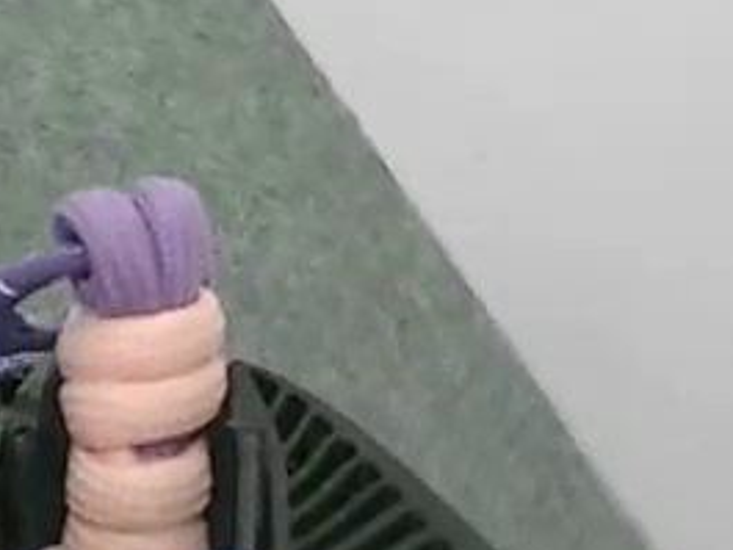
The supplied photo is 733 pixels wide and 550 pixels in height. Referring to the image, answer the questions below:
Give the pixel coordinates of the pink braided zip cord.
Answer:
[123, 438]

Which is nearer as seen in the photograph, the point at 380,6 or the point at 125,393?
the point at 125,393

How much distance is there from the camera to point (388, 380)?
508 millimetres

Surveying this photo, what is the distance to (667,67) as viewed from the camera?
0.47 m

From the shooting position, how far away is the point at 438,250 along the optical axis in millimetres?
559

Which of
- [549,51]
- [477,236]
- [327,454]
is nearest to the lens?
[327,454]

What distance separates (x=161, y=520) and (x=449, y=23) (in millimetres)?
424

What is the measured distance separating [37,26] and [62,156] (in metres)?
0.06

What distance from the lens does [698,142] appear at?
18.84 inches

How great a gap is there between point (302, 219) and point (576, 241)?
0.367ft

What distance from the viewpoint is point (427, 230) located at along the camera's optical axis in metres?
0.56

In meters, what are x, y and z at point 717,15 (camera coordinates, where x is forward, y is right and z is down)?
(0.457, 0.125, -0.093)

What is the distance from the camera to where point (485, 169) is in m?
0.54

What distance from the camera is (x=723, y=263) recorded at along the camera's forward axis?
49.1 centimetres

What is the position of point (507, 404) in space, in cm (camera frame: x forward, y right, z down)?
(54.2, 5.8, 5.4)

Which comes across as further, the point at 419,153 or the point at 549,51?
the point at 419,153

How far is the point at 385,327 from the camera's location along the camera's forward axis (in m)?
0.52
